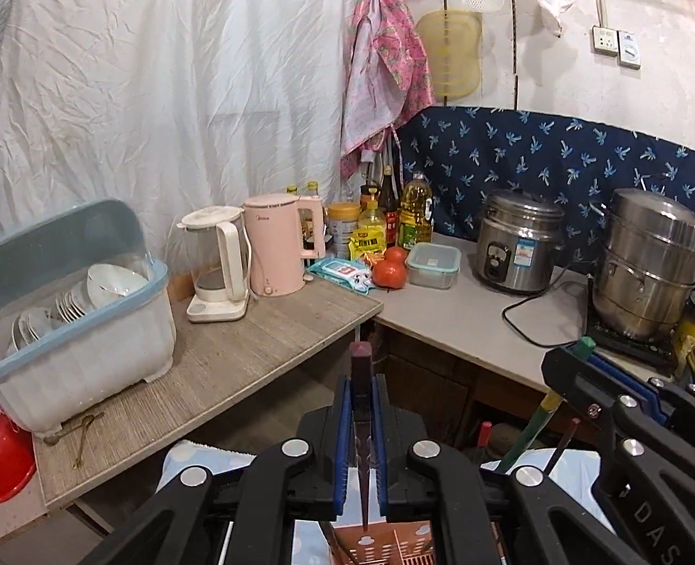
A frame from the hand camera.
| depth order point (450, 137) vs point (587, 401) - farther | point (450, 137) |
| depth reading for point (275, 43) (mm) | 759 |
| dist point (381, 356) to point (275, 43) (mm) | 989 |
